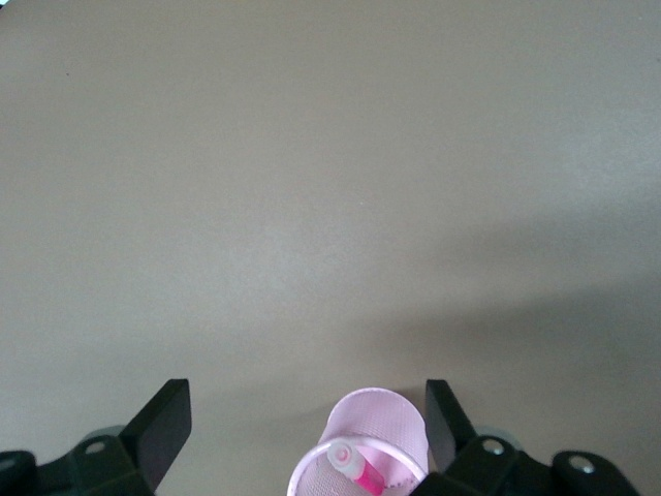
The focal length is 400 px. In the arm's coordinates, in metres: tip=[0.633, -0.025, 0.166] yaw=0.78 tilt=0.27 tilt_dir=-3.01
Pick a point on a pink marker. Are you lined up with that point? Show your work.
Pink marker: pixel (345, 457)
Going straight down, the gripper lands at: (365, 341)
Gap right in the picture ~ -0.004 m
Gap up in the picture ~ -0.059 m
Picture right, in the arm's axes = (cos(yaw), sin(yaw)) = (cos(0.78), sin(0.78)) = (0.711, 0.703)
Picture up, in the arm's axes = (-sin(yaw), cos(yaw)) = (-0.703, 0.711)
Move = gap right * picture right + gap up * picture up = -0.004 * (0.711, 0.703) + (-0.059) * (-0.703, 0.711) = (0.039, -0.045) m
Goal = tip + move = (0.633, -0.025) + (0.039, -0.045) = (0.672, -0.070) m
Length of the move = sqrt(0.039**2 + (-0.045)**2) = 0.060 m
Lined up (within 0.02 m)? 0.060 >= 0.02, so no
